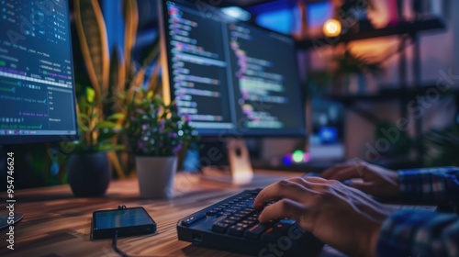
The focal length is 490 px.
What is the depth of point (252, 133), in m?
1.454
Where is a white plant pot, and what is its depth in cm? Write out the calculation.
Position in the image: (156, 176)
Edges: (154, 157), (159, 197)
Size in the image = √((159 - 154)² + (197 - 157)²) = 40 px
Actual size ≈ 9.6 cm
Depth = focal length × actual size / size in the image = 490 × 9.6 / 40 = 117.6 cm
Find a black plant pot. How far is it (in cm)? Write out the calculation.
Position in the image: (89, 173)
Edges: (86, 196), (91, 153)
Size in the image = √((91 - 86)² + (196 - 153)²) = 43 px
Actual size ≈ 10.1 cm
Depth = focal length × actual size / size in the image = 490 × 10.1 / 43 = 115.1 cm
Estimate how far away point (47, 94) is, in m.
0.972
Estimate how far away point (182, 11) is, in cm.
129.3
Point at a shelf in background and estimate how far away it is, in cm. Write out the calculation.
Position in the image: (377, 33)
Edges: (296, 44), (443, 22)
Size in the image = √((443 - 296)² + (44 - 22)²) = 149 px
Actual size ≈ 75.5 cm
Depth = focal length × actual size / size in the image = 490 × 75.5 / 149 = 248.3 cm
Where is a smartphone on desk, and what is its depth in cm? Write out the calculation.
Position in the image: (121, 223)
Edges: (91, 225), (155, 222)
Size in the image = √((155 - 91)² + (225 - 222)²) = 64 px
Actual size ≈ 11.3 cm
Depth = focal length × actual size / size in the image = 490 × 11.3 / 64 = 86.5 cm
